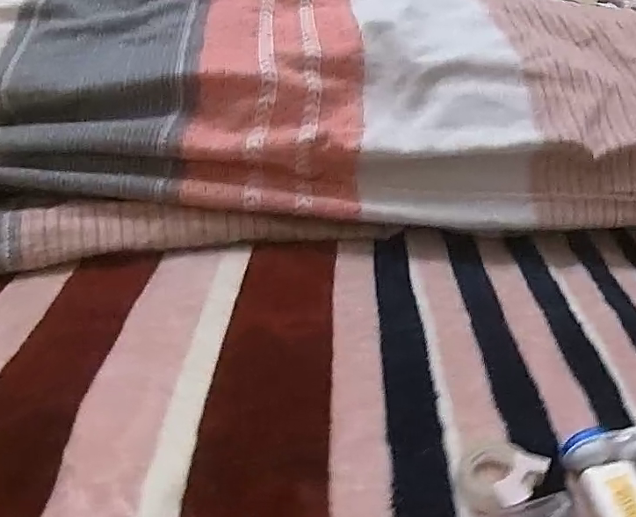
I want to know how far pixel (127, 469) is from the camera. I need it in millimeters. ~259 millimeters
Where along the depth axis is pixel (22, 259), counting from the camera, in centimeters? ~42 centimeters
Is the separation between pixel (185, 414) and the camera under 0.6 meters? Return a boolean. true
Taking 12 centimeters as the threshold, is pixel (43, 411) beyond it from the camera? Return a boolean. true
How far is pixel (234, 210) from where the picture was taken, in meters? ~0.47 meters
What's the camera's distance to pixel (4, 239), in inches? ~16 inches
